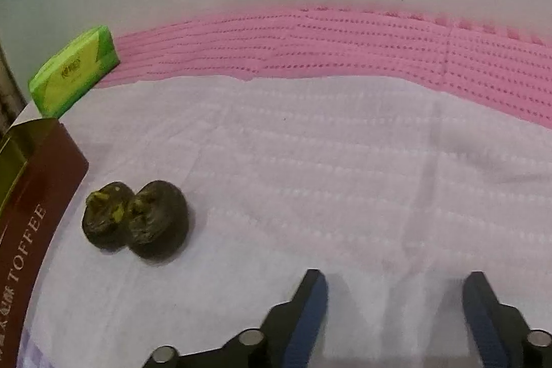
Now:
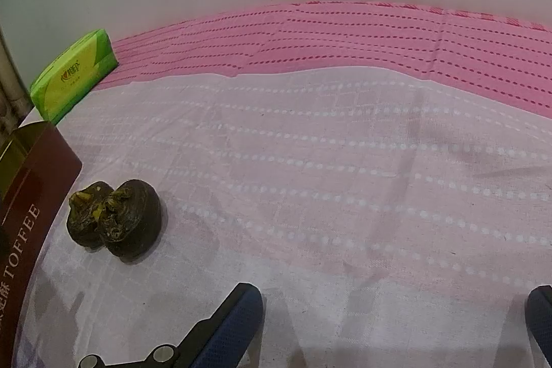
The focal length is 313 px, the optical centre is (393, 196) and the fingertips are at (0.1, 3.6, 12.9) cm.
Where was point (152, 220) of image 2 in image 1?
[181, 222]
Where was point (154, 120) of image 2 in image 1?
[169, 120]
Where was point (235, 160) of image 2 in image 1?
[261, 163]
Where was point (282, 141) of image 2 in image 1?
[308, 145]
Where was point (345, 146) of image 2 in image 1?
[370, 152]
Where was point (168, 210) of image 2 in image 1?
[195, 211]
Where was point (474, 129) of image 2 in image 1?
[487, 138]
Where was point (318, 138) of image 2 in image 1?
[344, 143]
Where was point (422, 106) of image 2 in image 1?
[440, 116]
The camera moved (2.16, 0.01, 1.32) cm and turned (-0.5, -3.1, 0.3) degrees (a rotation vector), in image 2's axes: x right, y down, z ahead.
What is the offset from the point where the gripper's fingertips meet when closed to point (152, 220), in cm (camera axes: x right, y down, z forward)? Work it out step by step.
Same point in image 1: (181, 222)
Lens distortion: too large to triangulate
Depth ≈ 11.8 cm
Right of the camera ≈ -11.6 cm
Down from the camera ≈ 1.2 cm
From the fingertips = (right, down, depth) - fingertips = (-11.6, 1.2, 11.8) - (0.1, 3.6, 12.9) = (-11.7, -2.4, -1.1) cm
If I closed now, would that point be between the fingertips? no
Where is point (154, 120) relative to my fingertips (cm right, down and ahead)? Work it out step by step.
Same point in image 1: (169, 120)
Lens distortion: too large to triangulate
Depth ≈ 18.2 cm
Right of the camera ≈ -18.2 cm
Down from the camera ≈ -5.8 cm
From the fingertips = (right, down, depth) - fingertips = (-18.2, -5.8, 18.2) - (0.1, 3.6, 12.9) = (-18.3, -9.4, 5.3) cm
If I closed now, would that point be between the fingertips? no
